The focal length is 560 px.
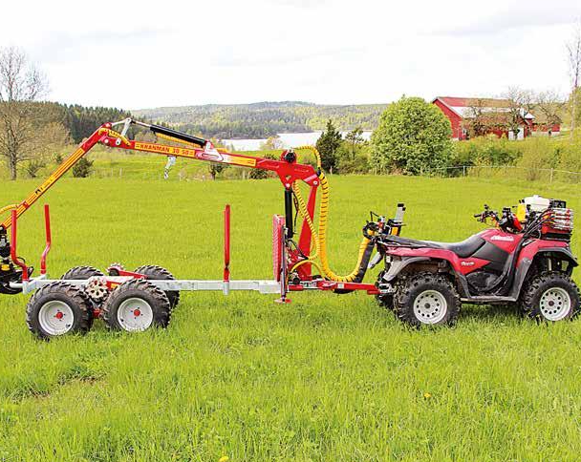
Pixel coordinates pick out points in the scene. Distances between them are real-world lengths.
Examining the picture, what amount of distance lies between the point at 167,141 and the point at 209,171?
39169 millimetres

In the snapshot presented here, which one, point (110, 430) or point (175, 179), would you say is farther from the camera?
point (175, 179)

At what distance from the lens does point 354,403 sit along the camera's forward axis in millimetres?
4834

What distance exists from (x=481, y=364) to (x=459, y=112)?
67968 mm

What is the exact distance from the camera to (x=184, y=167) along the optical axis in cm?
5188

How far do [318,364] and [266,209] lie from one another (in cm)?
1531

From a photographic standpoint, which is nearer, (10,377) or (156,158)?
(10,377)

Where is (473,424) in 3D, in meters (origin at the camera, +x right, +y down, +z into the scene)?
(1.49, 1.58, 4.56)

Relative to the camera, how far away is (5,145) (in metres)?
46.7

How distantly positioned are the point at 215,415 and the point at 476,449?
2067mm

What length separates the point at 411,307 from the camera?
6.83 meters

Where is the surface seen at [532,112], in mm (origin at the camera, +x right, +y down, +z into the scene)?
(28241, -13877, 65258)

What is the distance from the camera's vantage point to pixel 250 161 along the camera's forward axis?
707 cm

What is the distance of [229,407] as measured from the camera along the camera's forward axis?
4.78 m

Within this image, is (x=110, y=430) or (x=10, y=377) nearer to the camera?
(x=110, y=430)

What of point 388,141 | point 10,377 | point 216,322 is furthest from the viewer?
point 388,141

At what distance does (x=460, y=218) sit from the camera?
17.9 meters

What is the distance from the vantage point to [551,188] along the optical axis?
28.9m

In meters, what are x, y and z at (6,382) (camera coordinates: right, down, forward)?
(-2.71, 1.45, 5.27)

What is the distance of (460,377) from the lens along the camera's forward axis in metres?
5.41

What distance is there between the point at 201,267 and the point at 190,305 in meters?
2.60

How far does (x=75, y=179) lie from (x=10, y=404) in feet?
108

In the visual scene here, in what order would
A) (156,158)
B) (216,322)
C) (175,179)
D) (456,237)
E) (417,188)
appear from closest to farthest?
1. (216,322)
2. (456,237)
3. (417,188)
4. (175,179)
5. (156,158)
